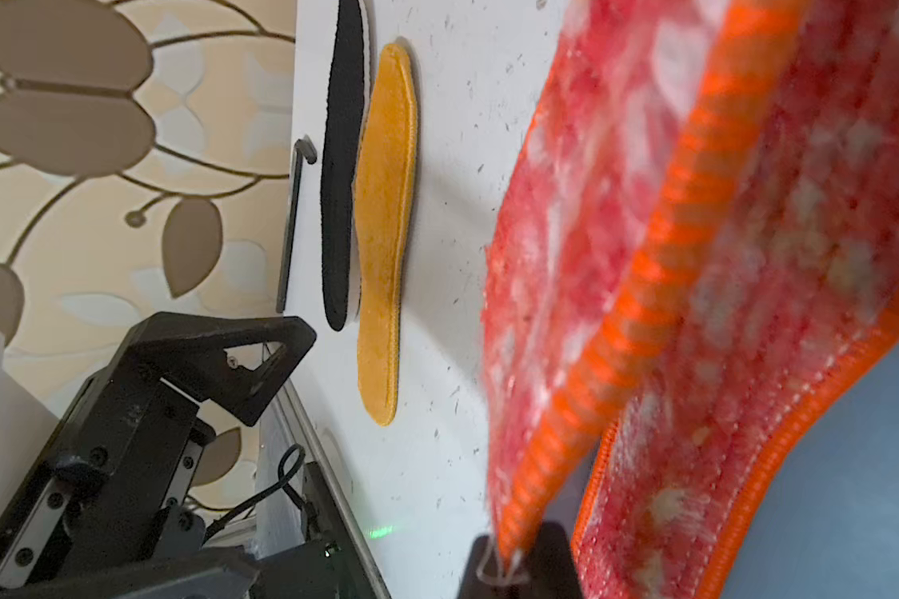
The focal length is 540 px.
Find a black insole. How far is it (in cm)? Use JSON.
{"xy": [350, 47], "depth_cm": 35.3}
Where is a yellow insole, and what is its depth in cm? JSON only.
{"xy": [388, 144], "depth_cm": 31.1}
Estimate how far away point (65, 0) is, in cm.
46.4
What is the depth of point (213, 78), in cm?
54.6
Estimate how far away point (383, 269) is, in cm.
32.8
